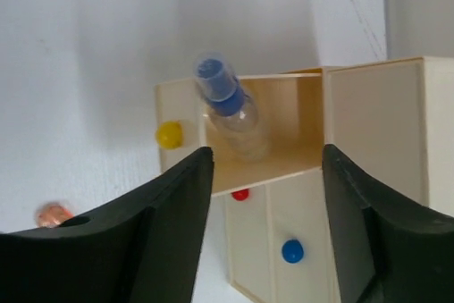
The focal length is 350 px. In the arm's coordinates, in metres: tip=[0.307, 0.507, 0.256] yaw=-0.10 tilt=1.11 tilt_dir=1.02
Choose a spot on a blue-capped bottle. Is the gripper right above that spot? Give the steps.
Blue-capped bottle: pixel (226, 105)
Spot straight below the gripper: (164, 147)
Error right in the picture ≈ 0.018 m
Error up in the picture ≈ 0.025 m
Picture right, in the arm's axes = (cos(yaw), sin(yaw)) = (cos(-0.10), sin(-0.10)) = (0.995, -0.100)
Picture up, in the arm's axes = (-sin(yaw), cos(yaw)) = (0.100, 0.995)
Move = error right × picture right + error up × picture up = 0.018 × (0.995, -0.100) + 0.025 × (0.100, 0.995) = (0.020, 0.023) m
Goal = tip + move = (0.307, 0.507) + (0.020, 0.023) = (0.327, 0.530) m
Distance to move = √(0.020² + 0.023²) = 0.030 m
Lined up (within 0.02 m)? 0.030 ≥ 0.02, so no
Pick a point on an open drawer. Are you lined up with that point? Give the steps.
Open drawer: pixel (292, 113)
Spot straight below the gripper: (164, 147)
Error right in the picture ≈ 0.135 m
Error up in the picture ≈ 0.027 m
Picture right, in the arm's axes = (cos(yaw), sin(yaw)) = (cos(-0.10), sin(-0.10)) = (0.995, -0.100)
Picture up, in the arm's axes = (-sin(yaw), cos(yaw)) = (0.100, 0.995)
Move = error right × picture right + error up × picture up = 0.135 × (0.995, -0.100) + 0.027 × (0.100, 0.995) = (0.137, 0.013) m
Goal = tip + move = (0.307, 0.507) + (0.137, 0.013) = (0.444, 0.520) m
Distance to move = √(0.137² + 0.013²) = 0.138 m
Lined up (within 0.02 m)? 0.138 ≥ 0.02, so no
